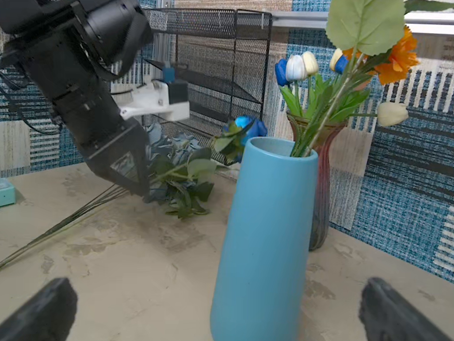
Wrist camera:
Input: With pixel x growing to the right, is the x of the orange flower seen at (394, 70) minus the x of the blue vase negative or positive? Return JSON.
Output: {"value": "positive"}
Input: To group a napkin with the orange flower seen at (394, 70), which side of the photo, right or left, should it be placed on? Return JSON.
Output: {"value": "right"}
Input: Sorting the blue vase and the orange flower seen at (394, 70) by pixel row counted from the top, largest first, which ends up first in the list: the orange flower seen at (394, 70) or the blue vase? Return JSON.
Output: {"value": "the blue vase"}
